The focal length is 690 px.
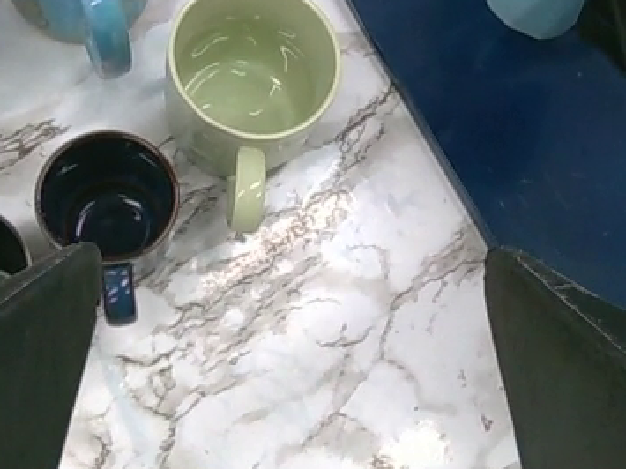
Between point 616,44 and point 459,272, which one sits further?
point 459,272

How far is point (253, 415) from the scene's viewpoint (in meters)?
0.388

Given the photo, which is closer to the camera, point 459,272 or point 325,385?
point 325,385

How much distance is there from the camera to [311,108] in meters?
0.373

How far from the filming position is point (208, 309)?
0.394 m

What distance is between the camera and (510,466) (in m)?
0.416

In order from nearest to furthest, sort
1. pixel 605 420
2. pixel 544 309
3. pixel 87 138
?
pixel 605 420 → pixel 544 309 → pixel 87 138

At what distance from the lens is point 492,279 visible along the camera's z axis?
147 millimetres

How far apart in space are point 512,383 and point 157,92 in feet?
1.073

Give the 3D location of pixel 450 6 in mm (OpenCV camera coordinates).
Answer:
(97, -160, 472)

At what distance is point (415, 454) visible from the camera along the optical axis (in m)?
0.404

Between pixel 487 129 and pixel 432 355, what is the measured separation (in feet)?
0.506

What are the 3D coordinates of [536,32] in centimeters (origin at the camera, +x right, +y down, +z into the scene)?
(15.9, -14.3, 47.5)

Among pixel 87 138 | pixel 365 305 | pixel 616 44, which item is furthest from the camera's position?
pixel 365 305

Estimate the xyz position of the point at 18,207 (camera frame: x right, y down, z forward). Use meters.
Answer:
(-0.162, -0.015, 0.380)

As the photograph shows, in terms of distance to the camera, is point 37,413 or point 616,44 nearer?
point 37,413

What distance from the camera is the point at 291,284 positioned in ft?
1.337

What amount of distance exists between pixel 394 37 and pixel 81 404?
11.61 inches

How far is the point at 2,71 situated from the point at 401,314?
27.4 cm

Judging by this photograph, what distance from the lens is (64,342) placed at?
0.132 meters

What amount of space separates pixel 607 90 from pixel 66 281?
1.488 feet

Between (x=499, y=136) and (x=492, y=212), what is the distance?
0.178ft

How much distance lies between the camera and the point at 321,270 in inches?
16.27
